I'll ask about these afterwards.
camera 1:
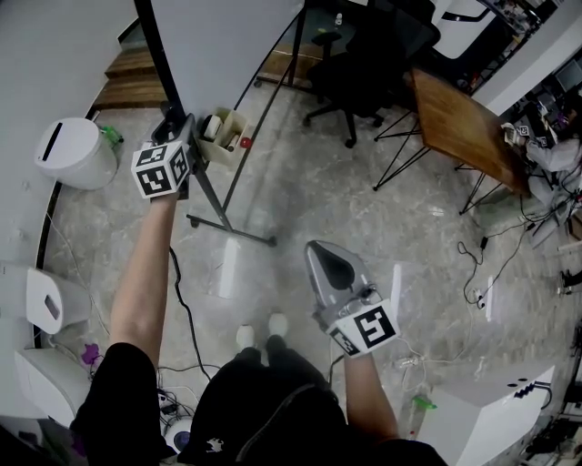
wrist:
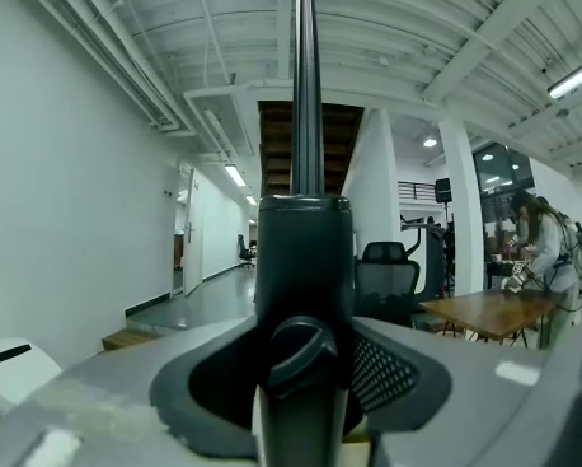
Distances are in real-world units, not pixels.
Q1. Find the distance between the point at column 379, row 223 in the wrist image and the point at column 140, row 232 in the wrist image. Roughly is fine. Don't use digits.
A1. two hundred sixty-eight centimetres

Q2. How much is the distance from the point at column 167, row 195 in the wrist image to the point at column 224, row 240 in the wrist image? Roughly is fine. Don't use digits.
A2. one hundred fifty-eight centimetres

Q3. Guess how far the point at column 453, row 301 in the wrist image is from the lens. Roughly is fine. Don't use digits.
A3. one hundred five centimetres

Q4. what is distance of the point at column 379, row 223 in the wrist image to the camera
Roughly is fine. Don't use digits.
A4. one hundred ninety centimetres

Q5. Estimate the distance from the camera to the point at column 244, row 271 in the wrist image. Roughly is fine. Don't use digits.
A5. four hundred twenty centimetres

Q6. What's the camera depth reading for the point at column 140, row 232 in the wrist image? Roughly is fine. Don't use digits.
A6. one hundred ninety-one centimetres

